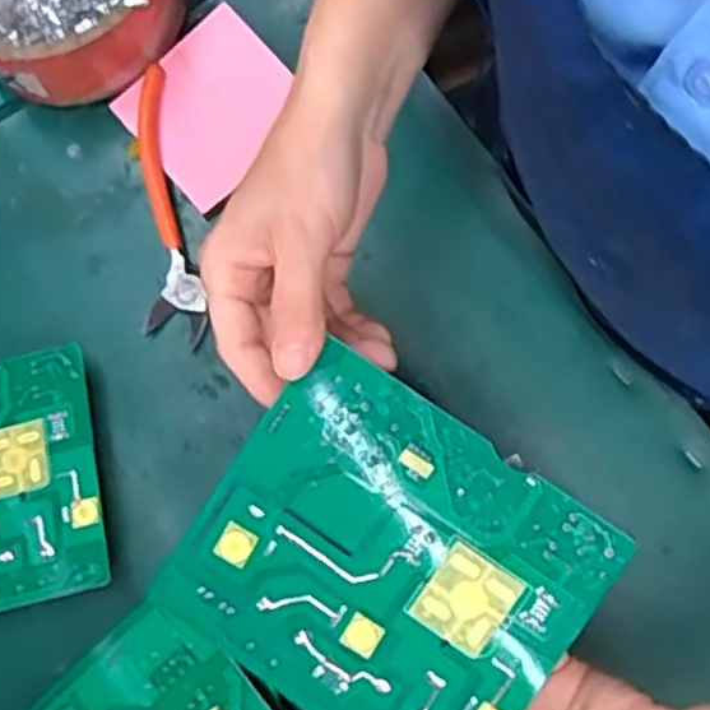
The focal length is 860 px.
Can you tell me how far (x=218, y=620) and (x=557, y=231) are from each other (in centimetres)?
18.3

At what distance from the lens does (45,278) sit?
0.47m

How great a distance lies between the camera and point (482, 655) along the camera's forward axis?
310 millimetres

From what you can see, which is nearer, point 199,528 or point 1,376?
point 199,528

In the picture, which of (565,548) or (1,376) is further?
(1,376)

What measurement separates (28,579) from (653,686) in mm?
291

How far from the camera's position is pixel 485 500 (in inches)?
11.98

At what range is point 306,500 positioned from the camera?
0.31 meters

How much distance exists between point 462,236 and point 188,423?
0.17 meters

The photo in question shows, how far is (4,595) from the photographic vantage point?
41.6 centimetres

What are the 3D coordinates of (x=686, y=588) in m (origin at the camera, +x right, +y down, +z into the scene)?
(0.156, 0.109, 0.408)

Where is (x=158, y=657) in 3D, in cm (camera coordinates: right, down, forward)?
(-8.2, 12.6, 38.6)

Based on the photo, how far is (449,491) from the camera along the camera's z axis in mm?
305

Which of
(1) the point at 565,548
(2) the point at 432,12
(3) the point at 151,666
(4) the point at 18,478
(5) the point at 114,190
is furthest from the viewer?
(5) the point at 114,190

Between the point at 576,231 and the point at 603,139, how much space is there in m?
0.07

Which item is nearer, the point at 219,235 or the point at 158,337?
the point at 219,235

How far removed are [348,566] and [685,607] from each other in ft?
0.62

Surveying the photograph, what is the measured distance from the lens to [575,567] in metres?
0.30

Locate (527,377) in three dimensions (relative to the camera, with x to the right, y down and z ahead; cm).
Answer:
(8.7, 1.1, 43.6)

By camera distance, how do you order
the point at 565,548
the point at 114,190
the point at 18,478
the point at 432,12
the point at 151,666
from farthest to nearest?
the point at 114,190
the point at 18,478
the point at 151,666
the point at 432,12
the point at 565,548

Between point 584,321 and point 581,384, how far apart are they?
0.03 m

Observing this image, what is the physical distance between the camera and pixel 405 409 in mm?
306

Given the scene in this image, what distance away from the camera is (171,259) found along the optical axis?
0.45 m
